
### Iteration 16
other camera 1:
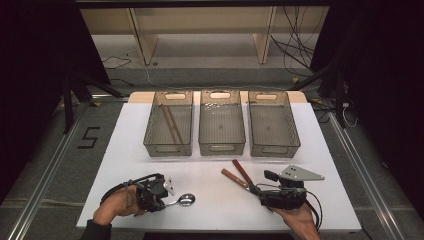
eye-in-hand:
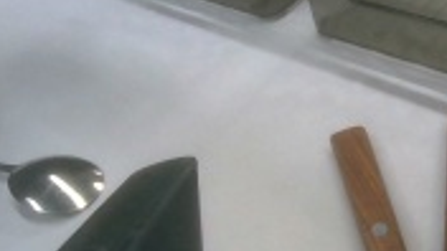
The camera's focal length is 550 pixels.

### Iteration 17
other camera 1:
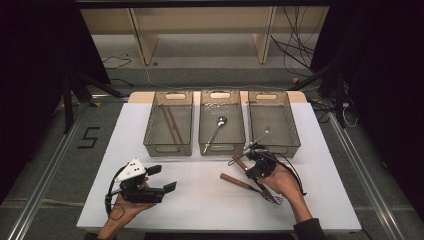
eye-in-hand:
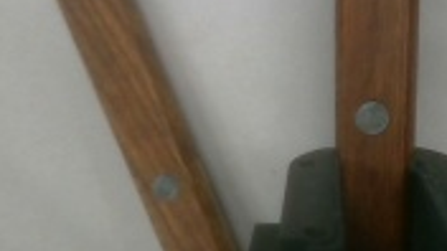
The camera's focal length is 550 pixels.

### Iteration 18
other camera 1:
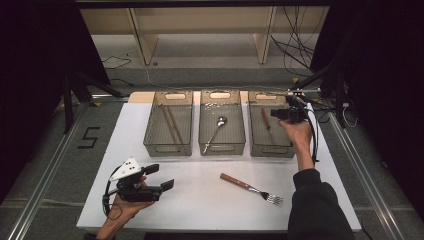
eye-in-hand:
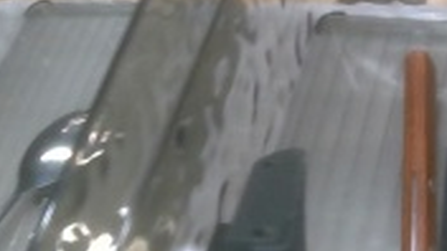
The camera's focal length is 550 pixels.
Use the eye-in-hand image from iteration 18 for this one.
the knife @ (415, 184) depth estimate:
21.2 cm
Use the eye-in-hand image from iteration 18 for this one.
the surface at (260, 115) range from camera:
23.4 cm
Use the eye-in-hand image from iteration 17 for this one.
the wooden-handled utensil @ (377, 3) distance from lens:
7.9 cm
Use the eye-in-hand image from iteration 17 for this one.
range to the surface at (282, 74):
12.9 cm
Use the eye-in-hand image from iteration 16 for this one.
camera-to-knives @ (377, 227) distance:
19.8 cm
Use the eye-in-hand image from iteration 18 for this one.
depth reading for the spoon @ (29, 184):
29.1 cm
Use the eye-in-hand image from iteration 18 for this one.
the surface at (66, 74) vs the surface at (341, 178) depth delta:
9.5 cm
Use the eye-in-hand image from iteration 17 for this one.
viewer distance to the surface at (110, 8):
13.0 cm
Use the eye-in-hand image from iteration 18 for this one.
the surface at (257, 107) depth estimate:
23.0 cm
